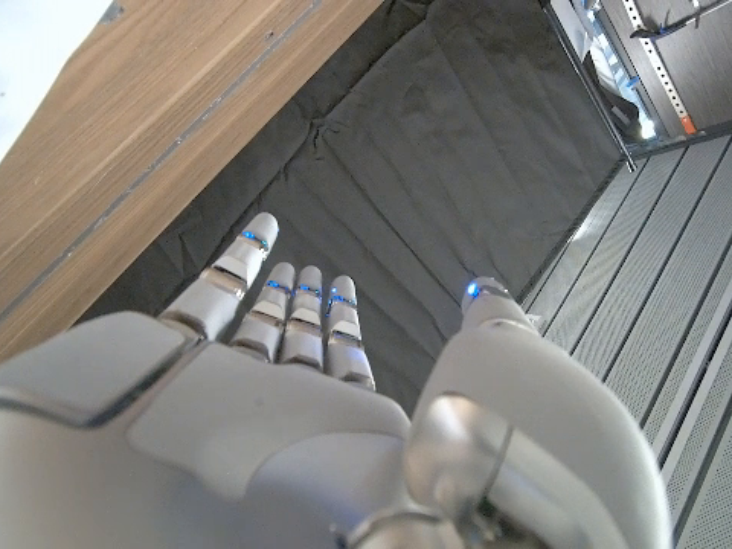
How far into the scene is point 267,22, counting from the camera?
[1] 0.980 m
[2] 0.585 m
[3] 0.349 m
3
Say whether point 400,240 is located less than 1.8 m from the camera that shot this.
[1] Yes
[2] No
1
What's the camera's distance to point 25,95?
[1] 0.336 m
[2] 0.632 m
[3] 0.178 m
3
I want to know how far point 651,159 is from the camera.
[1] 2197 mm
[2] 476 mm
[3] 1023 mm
1
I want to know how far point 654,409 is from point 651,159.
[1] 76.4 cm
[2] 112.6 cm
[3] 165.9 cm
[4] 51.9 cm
3
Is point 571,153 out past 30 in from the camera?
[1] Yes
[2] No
1
